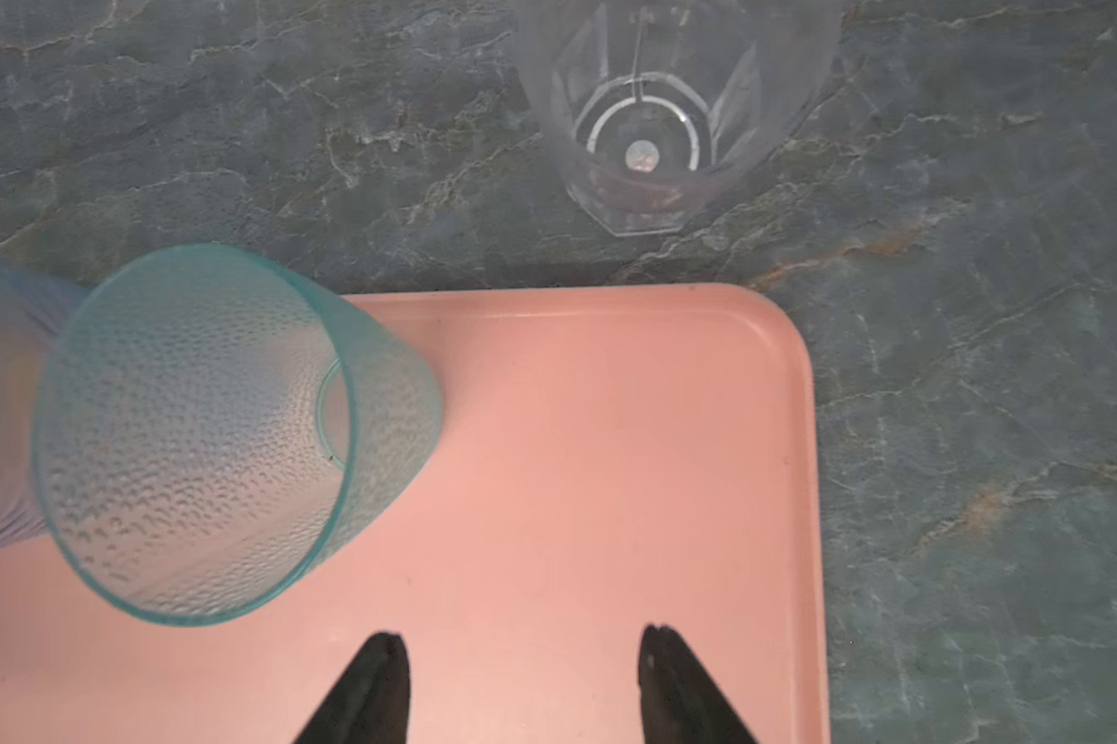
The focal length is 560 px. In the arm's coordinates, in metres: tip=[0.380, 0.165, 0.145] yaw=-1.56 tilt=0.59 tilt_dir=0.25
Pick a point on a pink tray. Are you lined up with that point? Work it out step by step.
Pink tray: pixel (613, 500)
Spot straight below the gripper: (567, 510)
Error right in the image: about 0.018 m
Error up in the image: about 0.004 m
Image right, in the arm's axes = (cos(yaw), sin(yaw)) = (cos(-1.56), sin(-1.56)) = (0.011, -1.000)
Image up, in the arm's axes = (-sin(yaw), cos(yaw)) = (1.000, 0.011)
Move = error right * image right + error up * image up = 0.018 * (0.011, -1.000) + 0.004 * (1.000, 0.011) = (0.004, -0.018) m
Target = tip + move = (0.380, 0.165) + (0.004, -0.018) = (0.384, 0.147) m
Distance to move = sqrt(0.004^2 + (-0.018)^2) = 0.018 m
Lined up (within 0.02 m)? 0.018 < 0.02, so yes
